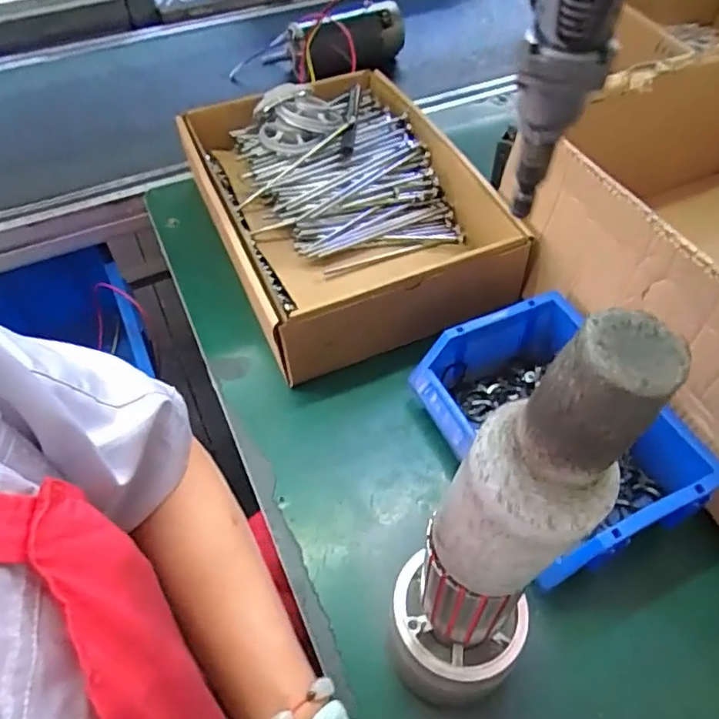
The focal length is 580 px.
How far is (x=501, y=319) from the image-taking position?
1.720ft

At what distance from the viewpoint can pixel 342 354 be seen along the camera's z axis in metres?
0.570

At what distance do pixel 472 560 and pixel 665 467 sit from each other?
30.0cm

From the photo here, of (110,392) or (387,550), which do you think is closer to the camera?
(110,392)

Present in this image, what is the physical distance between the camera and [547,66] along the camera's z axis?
0.931ft

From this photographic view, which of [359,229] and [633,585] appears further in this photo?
[359,229]

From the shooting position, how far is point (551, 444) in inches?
6.88

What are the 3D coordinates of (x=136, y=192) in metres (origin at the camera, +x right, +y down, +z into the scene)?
(-0.293, -0.220, 0.764)

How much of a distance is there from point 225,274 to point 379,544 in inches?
14.34

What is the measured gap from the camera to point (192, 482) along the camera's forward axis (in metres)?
0.350

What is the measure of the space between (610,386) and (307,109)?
601 millimetres

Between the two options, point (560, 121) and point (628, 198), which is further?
point (628, 198)

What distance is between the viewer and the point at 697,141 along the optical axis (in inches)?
28.74

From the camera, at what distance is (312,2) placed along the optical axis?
114.6 cm

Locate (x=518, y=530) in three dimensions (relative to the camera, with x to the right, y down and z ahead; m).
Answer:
(0.054, 0.058, 0.199)

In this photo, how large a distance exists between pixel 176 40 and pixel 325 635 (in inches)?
41.98

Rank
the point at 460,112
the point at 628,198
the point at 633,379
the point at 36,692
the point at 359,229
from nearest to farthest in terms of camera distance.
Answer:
the point at 633,379 → the point at 36,692 → the point at 628,198 → the point at 359,229 → the point at 460,112

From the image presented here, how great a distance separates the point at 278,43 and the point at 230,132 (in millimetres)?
323

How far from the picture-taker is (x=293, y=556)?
46.2 cm

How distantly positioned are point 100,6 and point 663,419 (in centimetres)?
120.5

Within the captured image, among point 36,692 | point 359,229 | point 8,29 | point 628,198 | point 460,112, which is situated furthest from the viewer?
point 8,29

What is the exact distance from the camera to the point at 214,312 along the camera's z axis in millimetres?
651

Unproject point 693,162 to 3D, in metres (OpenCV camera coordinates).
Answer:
(0.431, -0.255, 0.750)
